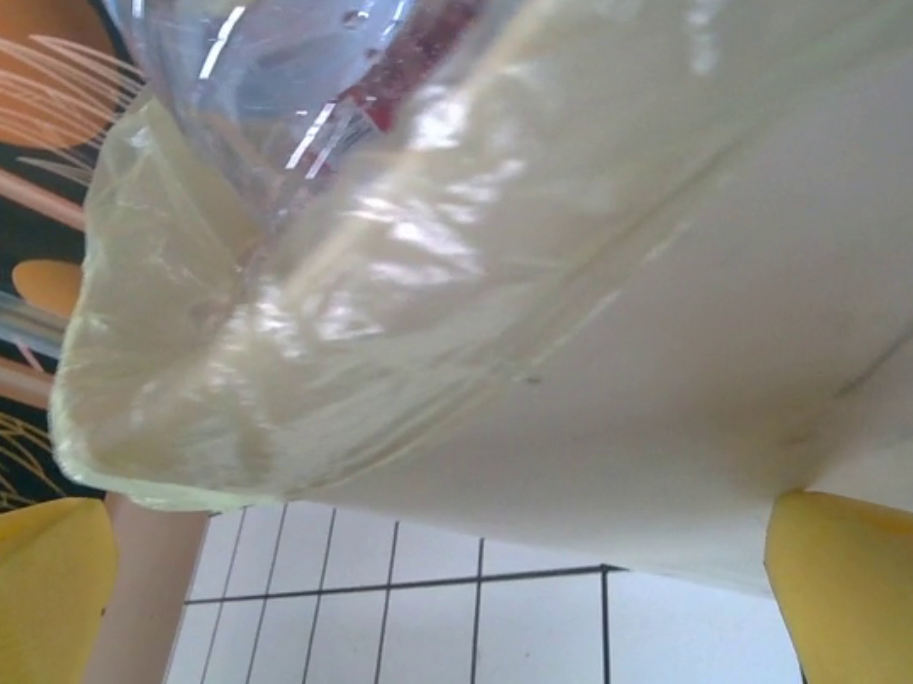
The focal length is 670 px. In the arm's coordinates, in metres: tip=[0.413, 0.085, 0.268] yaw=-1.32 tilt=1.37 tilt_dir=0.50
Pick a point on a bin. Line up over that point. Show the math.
Bin: pixel (698, 294)
Spot straight below the gripper: (448, 534)
Offset right in the image ≈ 0.048 m
Offset up in the image ≈ 0.005 m
Image right, in the arm's axes = (cos(yaw), sin(yaw)) = (cos(-1.32), sin(-1.32)) = (0.248, -0.969)
Image up, in the arm's axes = (-sin(yaw), cos(yaw)) = (0.969, 0.248)
Move = offset right × image right + offset up × image up = 0.048 × (0.248, -0.969) + 0.005 × (0.969, 0.248) = (0.017, -0.045) m
Target = tip + move = (0.413, 0.085) + (0.017, -0.045) = (0.430, 0.040) m
Length of the move = √(0.017² + (-0.045)²) = 0.048 m
Lined up before the move (within 0.02 m)? 0.048 ≥ 0.02, so no
